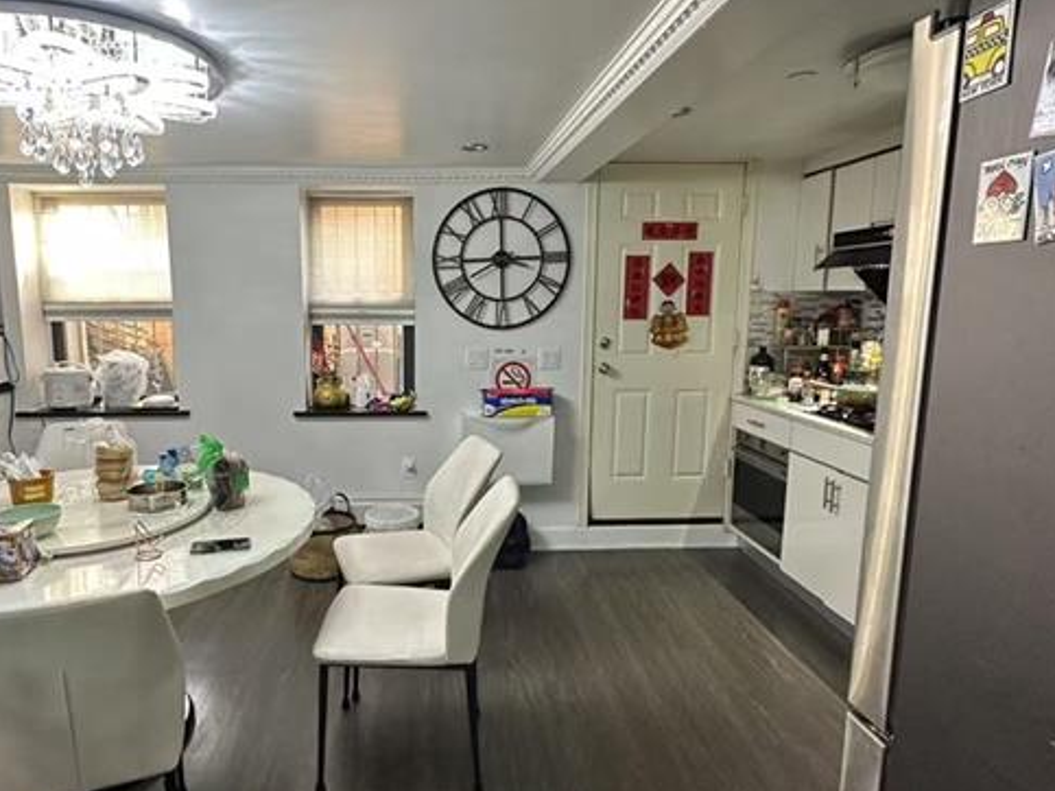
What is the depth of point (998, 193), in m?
0.732
